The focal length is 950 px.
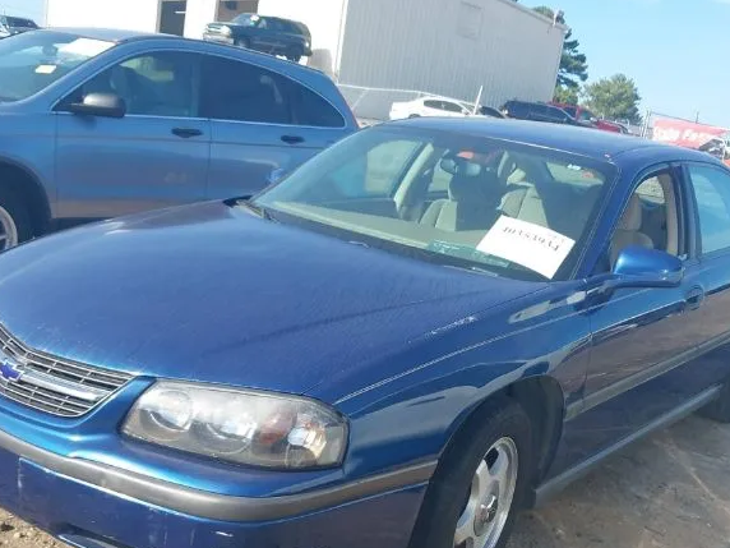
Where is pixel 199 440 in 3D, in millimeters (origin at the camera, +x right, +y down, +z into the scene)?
(-432, 434, 2471)

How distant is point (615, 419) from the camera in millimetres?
3851

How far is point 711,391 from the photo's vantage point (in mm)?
5098

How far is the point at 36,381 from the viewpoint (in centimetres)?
267

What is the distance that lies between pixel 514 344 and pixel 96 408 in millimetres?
1315

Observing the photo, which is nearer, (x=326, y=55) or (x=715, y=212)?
(x=715, y=212)

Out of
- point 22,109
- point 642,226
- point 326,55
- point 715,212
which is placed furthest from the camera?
point 326,55

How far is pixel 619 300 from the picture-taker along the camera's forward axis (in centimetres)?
366

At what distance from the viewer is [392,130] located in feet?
14.7

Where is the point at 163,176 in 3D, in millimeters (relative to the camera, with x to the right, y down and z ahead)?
(-1339, -644, 6379)

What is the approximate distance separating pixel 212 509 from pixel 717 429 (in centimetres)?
409

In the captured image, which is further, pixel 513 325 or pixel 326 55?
pixel 326 55

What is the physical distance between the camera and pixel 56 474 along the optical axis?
2509mm

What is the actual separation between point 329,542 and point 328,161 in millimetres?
2279

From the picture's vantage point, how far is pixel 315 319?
2.81 meters

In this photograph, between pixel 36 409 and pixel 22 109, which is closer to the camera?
pixel 36 409

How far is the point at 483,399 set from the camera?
9.46ft

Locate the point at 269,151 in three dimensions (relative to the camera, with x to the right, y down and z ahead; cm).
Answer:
(-68, -87, 683)

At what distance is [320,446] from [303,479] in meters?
0.10

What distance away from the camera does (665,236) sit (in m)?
4.33

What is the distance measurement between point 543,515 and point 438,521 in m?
1.36

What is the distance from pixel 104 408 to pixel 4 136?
3.65 metres

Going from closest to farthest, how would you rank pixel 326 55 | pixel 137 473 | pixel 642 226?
pixel 137 473 → pixel 642 226 → pixel 326 55
